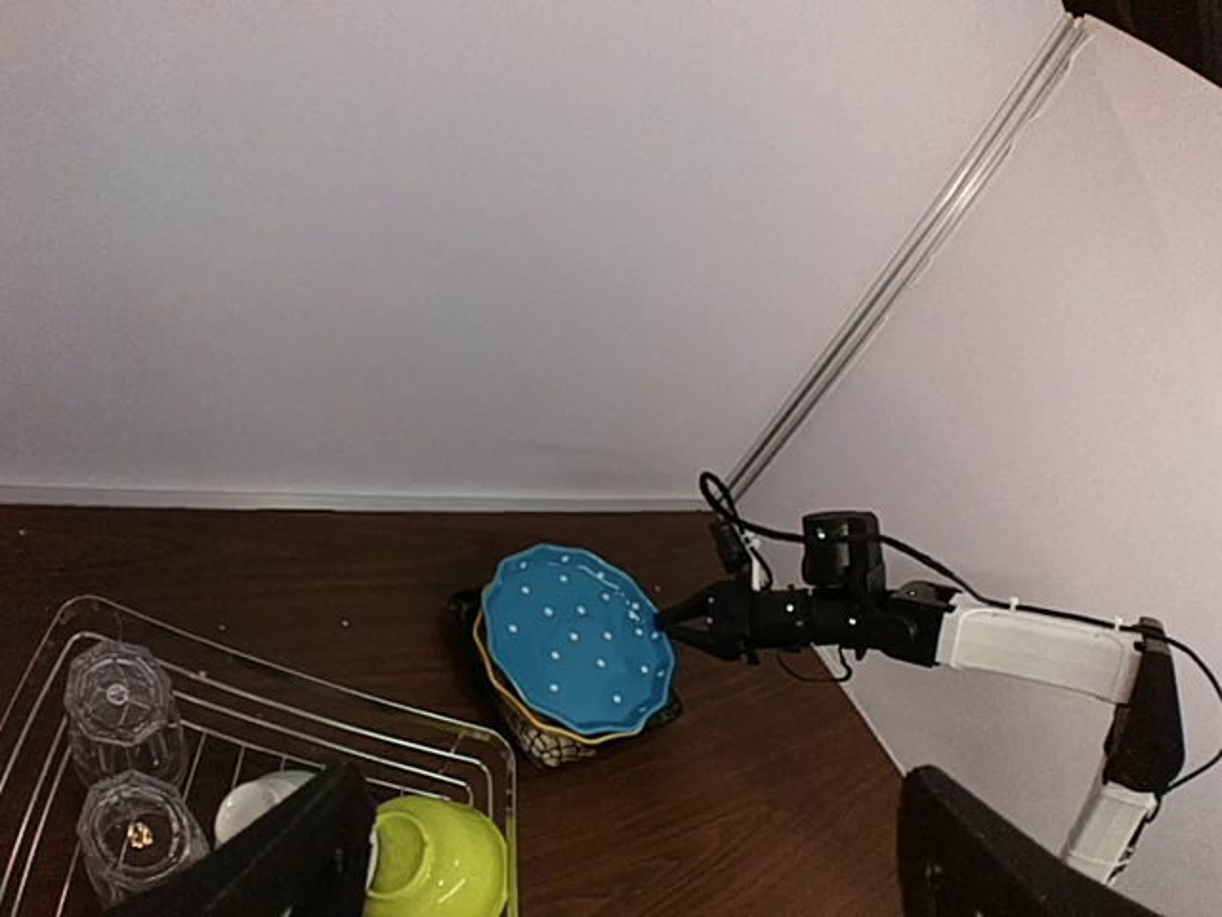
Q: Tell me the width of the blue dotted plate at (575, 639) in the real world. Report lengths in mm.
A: 192 millimetres.
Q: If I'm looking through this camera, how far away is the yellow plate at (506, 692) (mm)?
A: 501 millimetres.
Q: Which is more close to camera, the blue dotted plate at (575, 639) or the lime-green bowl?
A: The lime-green bowl.
